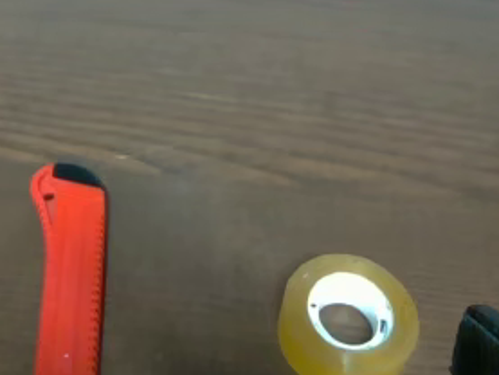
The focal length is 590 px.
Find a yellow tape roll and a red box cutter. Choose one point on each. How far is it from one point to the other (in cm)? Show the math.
Yellow tape roll: at (350, 370), depth ≈ 22.2 cm
Red box cutter: at (67, 188), depth ≈ 28.5 cm
Difference across the image ≈ 13.5 cm
Depth difference = 28.5 − 22.2 = 6.3 cm
Total distance = √(difference across the image² + depth difference²) = √(13.5² + 6.3²) = 14.9 cm
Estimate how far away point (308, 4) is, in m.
0.453
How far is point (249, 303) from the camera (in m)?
0.259
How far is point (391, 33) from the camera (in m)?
0.424
